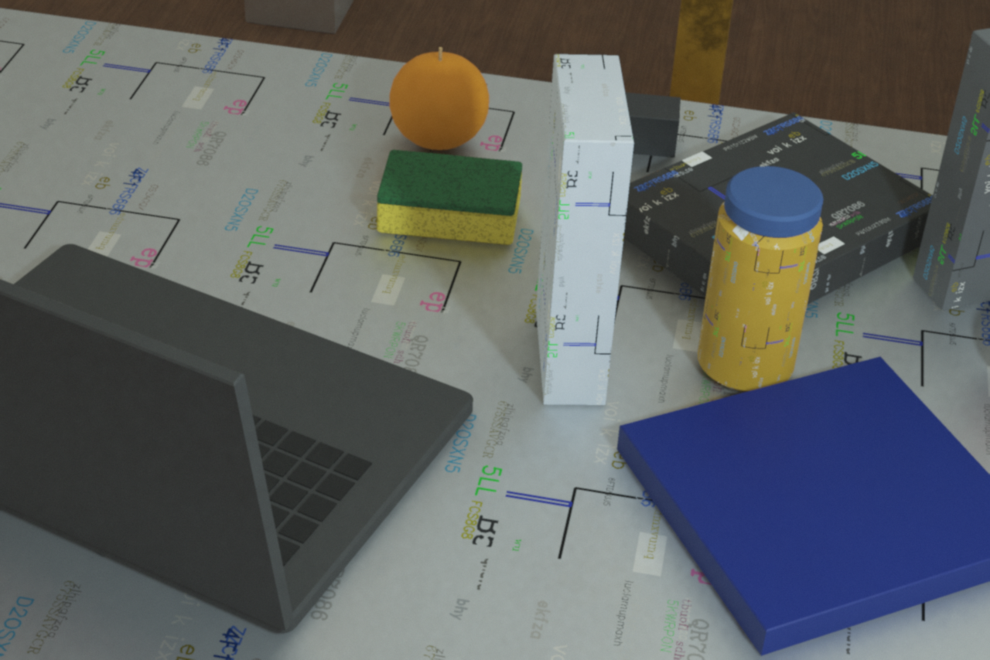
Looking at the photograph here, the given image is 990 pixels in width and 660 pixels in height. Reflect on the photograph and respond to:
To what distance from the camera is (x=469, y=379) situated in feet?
3.46

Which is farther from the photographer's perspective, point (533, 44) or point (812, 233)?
point (533, 44)

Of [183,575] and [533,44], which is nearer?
[183,575]

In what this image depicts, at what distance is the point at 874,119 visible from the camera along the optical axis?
300.3cm

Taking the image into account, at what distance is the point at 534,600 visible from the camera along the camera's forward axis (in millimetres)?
913

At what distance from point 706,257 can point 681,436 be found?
0.548 ft

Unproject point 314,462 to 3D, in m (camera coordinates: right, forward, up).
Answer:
(-0.103, 0.971, -0.076)

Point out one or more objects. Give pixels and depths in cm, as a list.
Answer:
- block (653, 124): 124.3 cm
- sponge (449, 197): 115.3 cm

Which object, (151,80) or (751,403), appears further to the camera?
(151,80)

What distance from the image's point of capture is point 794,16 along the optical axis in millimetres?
3289

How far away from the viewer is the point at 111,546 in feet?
2.99

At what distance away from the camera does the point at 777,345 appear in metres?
1.03

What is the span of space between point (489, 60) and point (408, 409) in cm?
216.7

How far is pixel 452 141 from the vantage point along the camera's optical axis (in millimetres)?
1228

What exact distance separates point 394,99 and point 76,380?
480mm

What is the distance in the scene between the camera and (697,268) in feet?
3.69

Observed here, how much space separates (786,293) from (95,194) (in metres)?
0.50

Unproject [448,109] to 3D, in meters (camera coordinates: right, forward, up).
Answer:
(-0.033, 1.210, 0.158)
